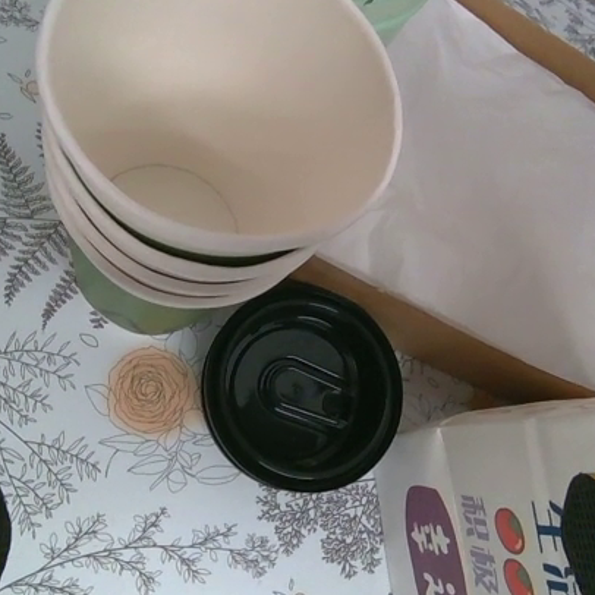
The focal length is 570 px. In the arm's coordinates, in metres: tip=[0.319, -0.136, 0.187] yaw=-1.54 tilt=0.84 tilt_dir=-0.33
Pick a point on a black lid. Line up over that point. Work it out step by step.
Black lid: at (302, 377)
Where the gripper would land: (136, 493)
Offset right in the image ~ 0.071 m
Offset up in the image ~ 0.051 m
Image right, in the arm's axes = (cos(yaw), sin(yaw)) = (cos(-1.54), sin(-1.54)) = (0.031, -1.000)
Image up, in the arm's axes = (-sin(yaw), cos(yaw)) = (1.000, 0.031)
Move = offset right * image right + offset up * image up = 0.071 * (0.031, -1.000) + 0.051 * (1.000, 0.031) = (0.053, -0.069) m
Target = tip + move = (0.319, -0.136) + (0.053, -0.069) = (0.372, -0.205) m
Distance to move = sqrt(0.053**2 + (-0.069)**2) = 0.087 m
Lined up before moving (within 0.02 m)? 0.087 >= 0.02, so no
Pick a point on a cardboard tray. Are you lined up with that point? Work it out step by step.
Cardboard tray: at (416, 333)
Where the gripper would land: (136, 493)
Offset right in the image ~ 0.125 m
Offset up in the image ~ 0.073 m
Image right, in the arm's axes = (cos(yaw), sin(yaw)) = (cos(-1.54), sin(-1.54)) = (0.031, -1.000)
Image up, in the arm's axes = (-sin(yaw), cos(yaw)) = (1.000, 0.031)
Move = offset right * image right + offset up * image up = 0.125 * (0.031, -1.000) + 0.073 * (1.000, 0.031) = (0.077, -0.123) m
Target = tip + move = (0.319, -0.136) + (0.077, -0.123) = (0.396, -0.259) m
Distance to move = sqrt(0.077**2 + (-0.123)**2) = 0.145 m
Lined up (within 0.02 m)? 0.145 >= 0.02, so no
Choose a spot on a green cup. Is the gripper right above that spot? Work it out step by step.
Green cup: at (387, 3)
Where the gripper would land: (136, 493)
Offset right in the image ~ 0.042 m
Offset up in the image ~ 0.138 m
Image right, in the arm's axes = (cos(yaw), sin(yaw)) = (cos(-1.54), sin(-1.54)) = (0.031, -1.000)
Image up, in the arm's axes = (-sin(yaw), cos(yaw)) = (1.000, 0.031)
Move = offset right * image right + offset up * image up = 0.042 * (0.031, -1.000) + 0.138 * (1.000, 0.031) = (0.139, -0.038) m
Target = tip + move = (0.319, -0.136) + (0.139, -0.038) = (0.458, -0.174) m
Distance to move = sqrt(0.139**2 + (-0.038)**2) = 0.144 m
Lined up (within 0.02 m)? 0.144 >= 0.02, so no
